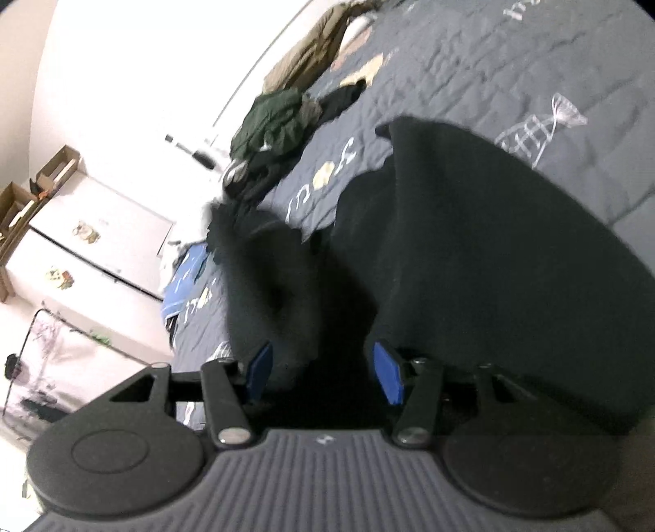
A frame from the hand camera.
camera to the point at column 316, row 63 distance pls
111.5cm
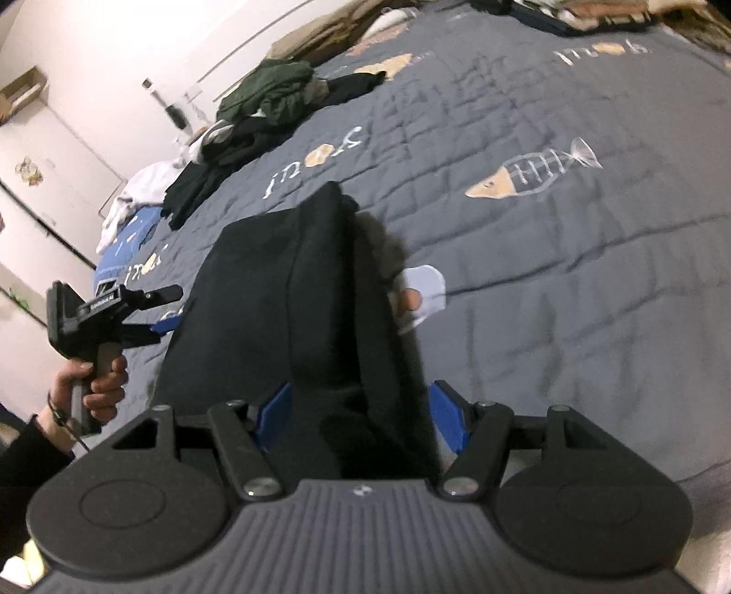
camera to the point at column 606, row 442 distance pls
6.0cm
